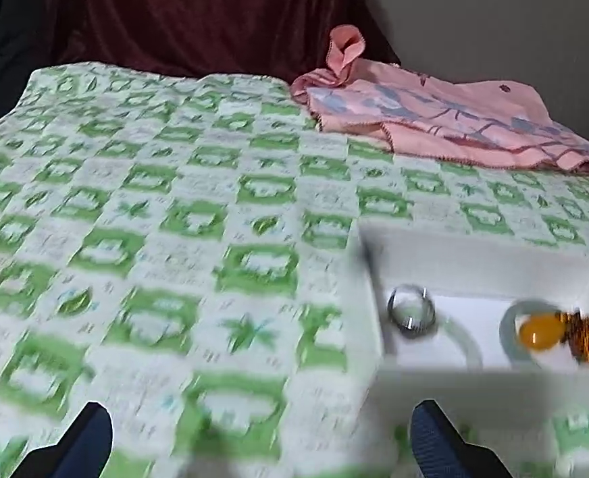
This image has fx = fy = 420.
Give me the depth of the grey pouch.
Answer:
There isn't a grey pouch in this view.
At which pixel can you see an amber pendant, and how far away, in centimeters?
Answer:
x=541, y=335, 21.2cm
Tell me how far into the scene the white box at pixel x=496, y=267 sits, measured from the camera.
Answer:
The depth is 23.0cm.
